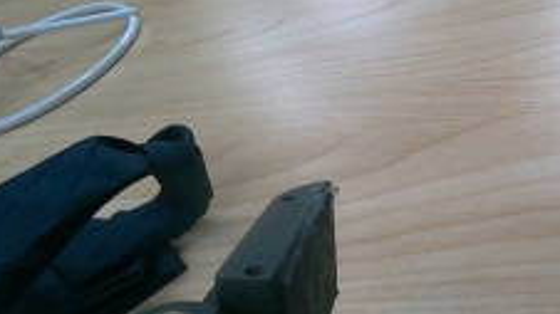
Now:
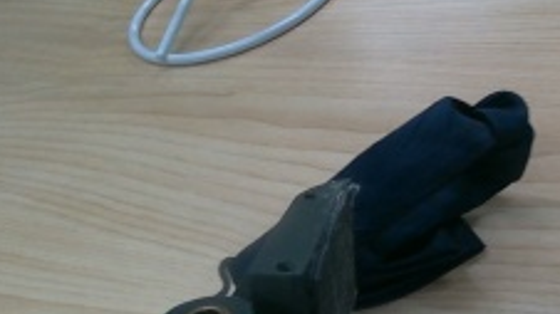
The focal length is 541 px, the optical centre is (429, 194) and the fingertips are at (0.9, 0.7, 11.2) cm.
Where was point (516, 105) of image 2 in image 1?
[185, 137]
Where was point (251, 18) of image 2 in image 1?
[40, 90]
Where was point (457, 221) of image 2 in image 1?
[162, 247]
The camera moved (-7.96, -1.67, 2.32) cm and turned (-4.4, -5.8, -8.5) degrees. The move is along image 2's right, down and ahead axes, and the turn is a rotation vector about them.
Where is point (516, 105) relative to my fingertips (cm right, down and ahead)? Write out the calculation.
Same point in image 1: (185, 137)
Lens distortion: small
With the camera's turn undone = (185, 137) rotated by (4.4, 5.8, 8.5) degrees = (259, 67)
Parallax in x = 259 - 516 = -257 px
Pixels from centre = 259 - 429 = -170 px
Depth = (focal length * move right - pixels from centre * move ahead) / parallax = (541 * (-7.96) - (-170) * 2.32) / (-257) = (-4306.36 - (-394.4)) / (-257) = -3911.96 / (-257) = 15.2 cm
Right of the camera = (x - centre x) * depth / focal length = (516 - 429) * 15.2 / 541 = 2.4 cm
Down from the camera = (y - centre y) * depth / focal length = (105 - 194) * 15.2 / 541 = -2.5 cm
From the fingertips = (right, down, depth) - fingertips = (2.4, -2.5, 15.2) - (0.9, 0.7, 11.2) = (1.5, -3.2, 4.0) cm
Is that point where the fingertips would close? no
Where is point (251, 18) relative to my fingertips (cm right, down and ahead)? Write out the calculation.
Same point in image 1: (40, 90)
Lens distortion: small
With the camera's turn undone = (40, 90) rotated by (4.4, 5.8, 8.5) degrees = (132, 4)
Parallax in x = 132 - 251 = -119 px
Pixels from centre = 132 - 429 = -297 px
Depth = (focal length * move right - pixels from centre * move ahead) / parallax = (541 * (-7.96) - (-297) * 2.32) / (-119) = (-4306.36 - (-689.04)) / (-119) = -3617.32 / (-119) = 30.4 cm
Right of the camera = (x - centre x) * depth / focal length = (251 - 429) * 30.4 / 541 = -10.0 cm
Down from the camera = (y - centre y) * depth / focal length = (18 - 194) * 30.4 / 541 = -9.9 cm
From the fingertips = (right, down, depth) - fingertips = (-10.0, -9.9, 30.4) - (0.9, 0.7, 11.2) = (-10.9, -10.6, 19.2) cm
Is that point where the fingertips would close? no
